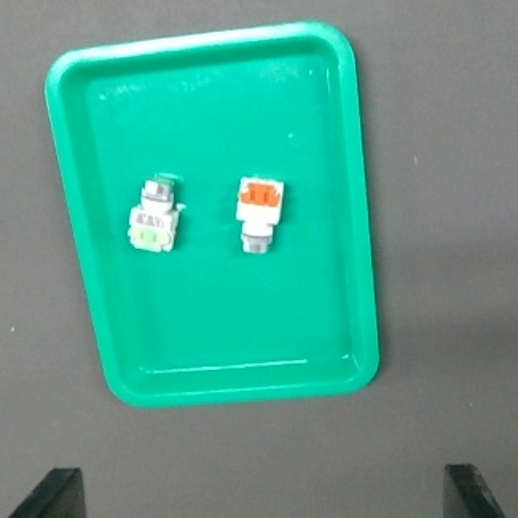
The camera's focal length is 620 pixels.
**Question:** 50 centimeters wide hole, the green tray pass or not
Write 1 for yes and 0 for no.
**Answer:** 1

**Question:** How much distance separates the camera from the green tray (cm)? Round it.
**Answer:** 60

